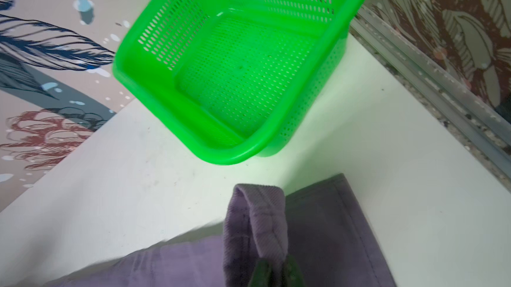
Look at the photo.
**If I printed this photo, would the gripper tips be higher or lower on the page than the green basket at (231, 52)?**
Lower.

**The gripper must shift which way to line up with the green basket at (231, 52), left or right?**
Left.

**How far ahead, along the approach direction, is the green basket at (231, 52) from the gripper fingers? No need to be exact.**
~14 inches.

